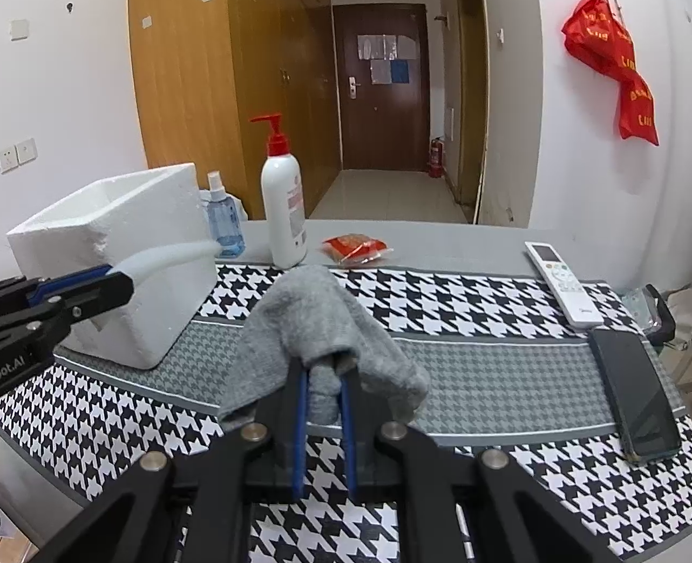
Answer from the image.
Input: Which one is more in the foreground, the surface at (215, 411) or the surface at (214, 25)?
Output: the surface at (215, 411)
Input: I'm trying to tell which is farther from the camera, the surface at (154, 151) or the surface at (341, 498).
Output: the surface at (154, 151)
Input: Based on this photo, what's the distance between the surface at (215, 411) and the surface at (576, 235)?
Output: 1.519 m
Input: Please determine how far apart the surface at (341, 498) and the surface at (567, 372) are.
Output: 0.233 m
